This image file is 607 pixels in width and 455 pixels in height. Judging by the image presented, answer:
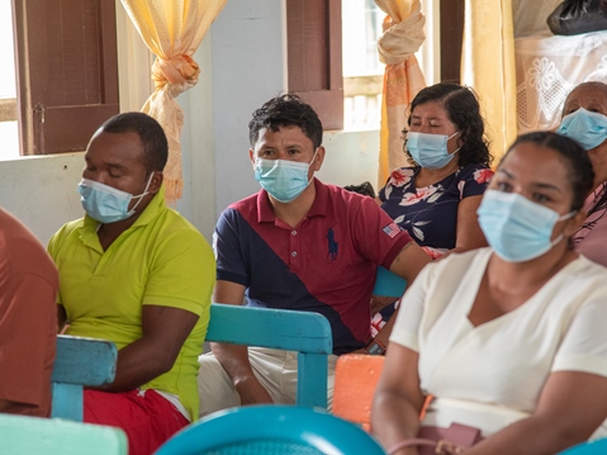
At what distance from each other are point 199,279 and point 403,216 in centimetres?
125

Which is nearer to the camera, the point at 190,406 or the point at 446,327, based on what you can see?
the point at 446,327

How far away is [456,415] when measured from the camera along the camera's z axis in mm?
2129

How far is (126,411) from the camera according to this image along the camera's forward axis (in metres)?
2.73

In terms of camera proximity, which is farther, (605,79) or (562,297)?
(605,79)

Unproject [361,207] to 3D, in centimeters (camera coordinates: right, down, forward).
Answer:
(18, -6, 342)

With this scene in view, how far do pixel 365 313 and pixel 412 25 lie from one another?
9.95 ft

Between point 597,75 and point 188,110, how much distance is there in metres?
2.53

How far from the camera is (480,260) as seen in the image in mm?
2299

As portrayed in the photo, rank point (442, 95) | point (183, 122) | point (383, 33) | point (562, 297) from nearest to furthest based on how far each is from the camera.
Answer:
point (562, 297) → point (442, 95) → point (183, 122) → point (383, 33)

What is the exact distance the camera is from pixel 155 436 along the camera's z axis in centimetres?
273

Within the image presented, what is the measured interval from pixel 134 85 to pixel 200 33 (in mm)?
381

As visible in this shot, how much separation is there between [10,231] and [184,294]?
52cm

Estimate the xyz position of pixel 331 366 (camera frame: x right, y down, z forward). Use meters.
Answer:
(0.09, 0.43, 3.39)

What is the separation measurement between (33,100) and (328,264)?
5.75 ft

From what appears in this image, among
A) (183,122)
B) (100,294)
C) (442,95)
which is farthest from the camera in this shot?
(183,122)

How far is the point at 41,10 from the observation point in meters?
4.48

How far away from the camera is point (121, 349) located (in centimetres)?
279

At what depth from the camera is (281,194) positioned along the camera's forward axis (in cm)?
344

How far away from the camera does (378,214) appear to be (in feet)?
11.2

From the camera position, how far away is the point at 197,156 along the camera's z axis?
5312 millimetres

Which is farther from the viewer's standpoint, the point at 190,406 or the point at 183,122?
the point at 183,122

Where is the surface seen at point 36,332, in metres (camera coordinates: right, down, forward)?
(-0.57, 0.22, 2.34)
